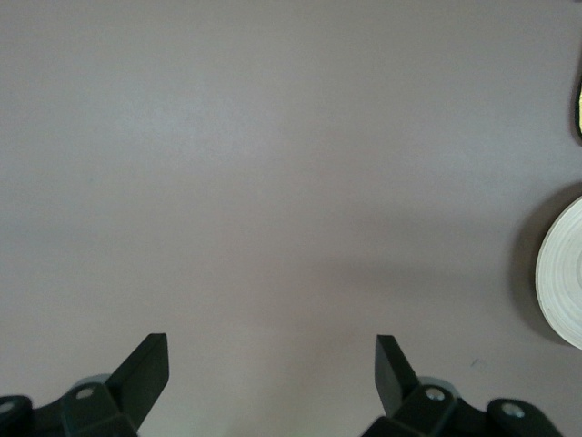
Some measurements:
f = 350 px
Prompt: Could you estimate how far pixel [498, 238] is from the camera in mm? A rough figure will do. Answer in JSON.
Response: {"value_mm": 604}

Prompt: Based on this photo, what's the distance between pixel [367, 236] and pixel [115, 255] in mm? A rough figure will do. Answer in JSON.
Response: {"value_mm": 448}

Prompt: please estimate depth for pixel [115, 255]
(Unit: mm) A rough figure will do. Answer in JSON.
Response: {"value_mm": 625}

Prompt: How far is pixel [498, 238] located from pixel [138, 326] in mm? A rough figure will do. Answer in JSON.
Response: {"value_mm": 661}

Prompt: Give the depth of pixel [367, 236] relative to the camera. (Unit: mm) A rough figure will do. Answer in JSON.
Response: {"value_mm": 609}

